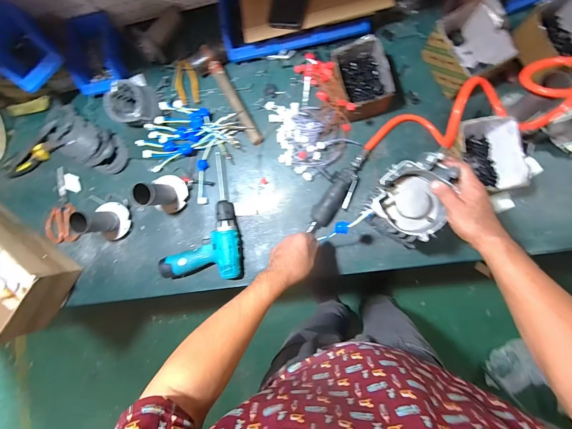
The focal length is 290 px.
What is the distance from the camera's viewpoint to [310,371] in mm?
372

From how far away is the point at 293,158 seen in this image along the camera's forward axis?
0.708 m

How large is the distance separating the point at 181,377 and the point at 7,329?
0.574m

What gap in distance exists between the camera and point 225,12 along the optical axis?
69.5 cm

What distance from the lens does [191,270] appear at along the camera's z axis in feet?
2.246

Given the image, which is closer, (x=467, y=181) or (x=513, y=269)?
(x=513, y=269)

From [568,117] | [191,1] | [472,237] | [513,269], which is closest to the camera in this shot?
[513,269]

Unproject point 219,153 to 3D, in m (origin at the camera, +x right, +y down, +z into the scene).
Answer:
(-0.167, -0.156, 0.730)

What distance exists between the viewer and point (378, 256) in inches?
26.72

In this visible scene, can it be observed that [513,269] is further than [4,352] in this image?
No

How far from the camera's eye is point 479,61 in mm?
644

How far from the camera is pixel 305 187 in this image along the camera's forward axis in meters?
0.713

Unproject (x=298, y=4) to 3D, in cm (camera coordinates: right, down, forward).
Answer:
(3.1, -54.3, 74.7)

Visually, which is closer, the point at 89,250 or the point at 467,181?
the point at 467,181

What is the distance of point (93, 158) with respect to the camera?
76.8 centimetres

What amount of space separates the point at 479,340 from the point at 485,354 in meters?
0.066

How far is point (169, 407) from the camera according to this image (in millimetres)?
292

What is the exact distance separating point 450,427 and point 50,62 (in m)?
0.979

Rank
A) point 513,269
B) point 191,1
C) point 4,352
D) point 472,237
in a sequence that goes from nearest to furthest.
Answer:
point 513,269 → point 472,237 → point 191,1 → point 4,352

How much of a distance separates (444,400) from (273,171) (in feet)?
1.843

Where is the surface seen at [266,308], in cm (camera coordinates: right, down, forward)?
(-3.1, 14.6, 44.8)

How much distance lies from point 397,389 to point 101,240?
80.2 centimetres

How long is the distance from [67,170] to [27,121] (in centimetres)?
21.9
